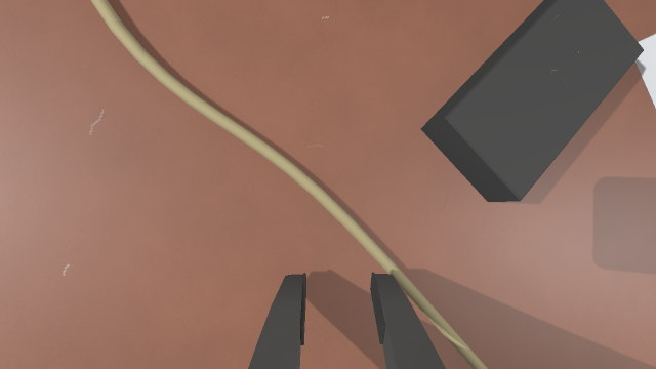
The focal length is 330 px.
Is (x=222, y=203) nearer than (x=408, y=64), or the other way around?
(x=222, y=203)

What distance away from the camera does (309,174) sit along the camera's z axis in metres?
0.142

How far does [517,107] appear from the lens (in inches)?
5.48

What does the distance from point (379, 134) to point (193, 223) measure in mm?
87

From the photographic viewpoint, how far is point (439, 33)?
15.9 centimetres

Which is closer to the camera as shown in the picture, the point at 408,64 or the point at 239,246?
the point at 239,246

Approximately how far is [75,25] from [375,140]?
12.7 centimetres

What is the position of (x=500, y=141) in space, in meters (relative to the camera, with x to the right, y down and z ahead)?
(0.071, -0.017, 0.137)

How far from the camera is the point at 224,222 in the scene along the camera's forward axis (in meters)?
0.133

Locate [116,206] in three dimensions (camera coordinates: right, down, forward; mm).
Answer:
(-80, 8, 126)

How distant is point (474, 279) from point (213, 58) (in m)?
0.150

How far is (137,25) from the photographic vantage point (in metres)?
0.132

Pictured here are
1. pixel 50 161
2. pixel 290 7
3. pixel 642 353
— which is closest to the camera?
pixel 50 161

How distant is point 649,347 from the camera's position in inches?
6.74

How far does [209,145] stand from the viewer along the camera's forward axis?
5.28 inches

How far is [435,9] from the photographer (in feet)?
0.523

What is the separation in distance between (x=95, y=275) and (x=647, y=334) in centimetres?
25.8
